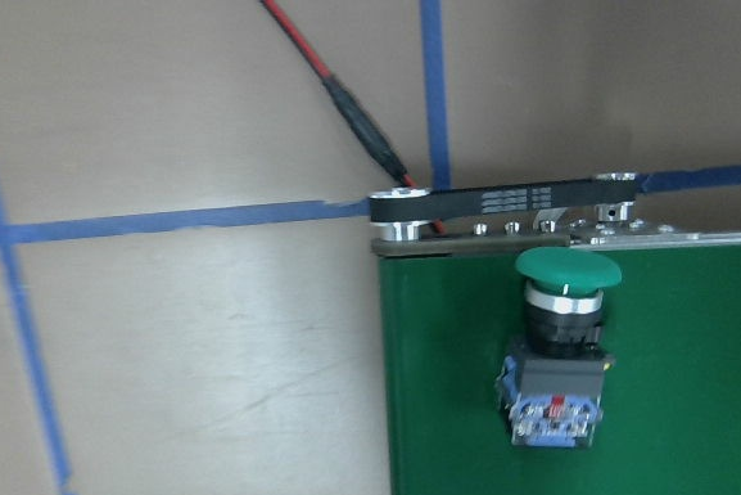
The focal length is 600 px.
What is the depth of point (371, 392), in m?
0.344
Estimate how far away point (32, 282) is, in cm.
33.0
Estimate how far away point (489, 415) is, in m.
0.267
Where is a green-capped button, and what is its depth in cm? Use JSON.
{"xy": [560, 270], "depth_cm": 22.9}
